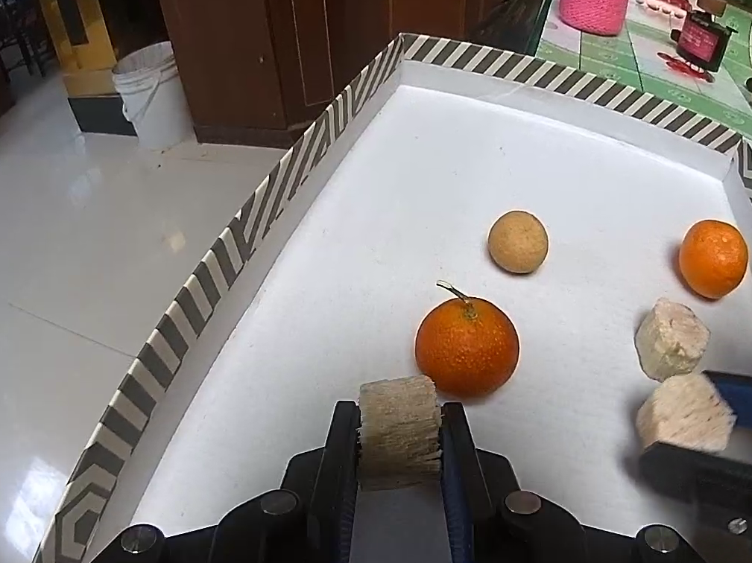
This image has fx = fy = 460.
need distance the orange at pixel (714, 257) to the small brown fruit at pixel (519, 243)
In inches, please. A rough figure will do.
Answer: 3
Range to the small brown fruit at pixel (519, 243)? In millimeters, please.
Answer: 163
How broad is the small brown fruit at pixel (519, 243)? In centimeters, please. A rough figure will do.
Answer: 2
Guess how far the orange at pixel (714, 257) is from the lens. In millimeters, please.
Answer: 157
